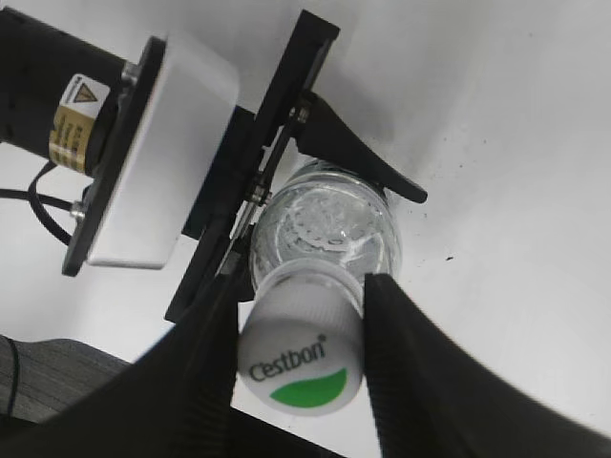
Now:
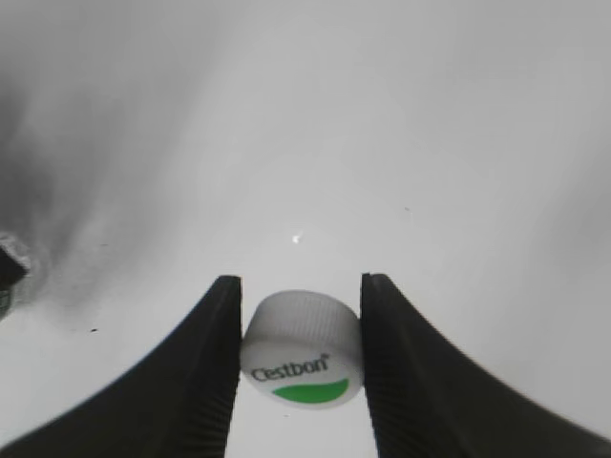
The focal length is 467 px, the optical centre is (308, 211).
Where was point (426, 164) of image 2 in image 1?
out of view
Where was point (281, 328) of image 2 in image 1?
moved
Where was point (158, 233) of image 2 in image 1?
[530, 159]
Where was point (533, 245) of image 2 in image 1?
out of view
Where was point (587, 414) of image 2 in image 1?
out of view
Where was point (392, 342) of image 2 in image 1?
on the gripper
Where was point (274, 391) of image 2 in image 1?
moved
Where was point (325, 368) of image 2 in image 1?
moved
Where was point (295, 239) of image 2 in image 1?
out of view
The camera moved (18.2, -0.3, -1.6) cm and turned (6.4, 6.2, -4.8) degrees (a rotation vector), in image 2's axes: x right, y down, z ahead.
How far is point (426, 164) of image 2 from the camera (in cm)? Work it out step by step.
Match in image 1: out of view, so can't triangulate
Depth by eye: about 25.4 cm
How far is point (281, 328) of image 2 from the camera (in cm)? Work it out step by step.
Match in image 1: it moved, so can't triangulate
Depth by eye: about 10.3 cm
